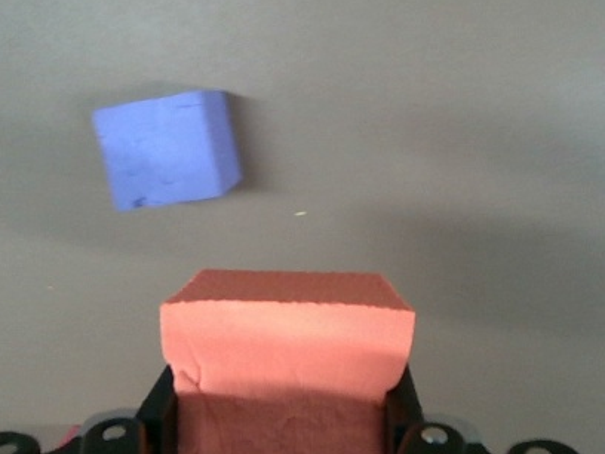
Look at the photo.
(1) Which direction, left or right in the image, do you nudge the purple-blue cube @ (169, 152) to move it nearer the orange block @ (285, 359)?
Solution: right
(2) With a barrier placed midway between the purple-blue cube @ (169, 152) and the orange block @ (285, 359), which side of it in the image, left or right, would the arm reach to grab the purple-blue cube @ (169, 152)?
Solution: left
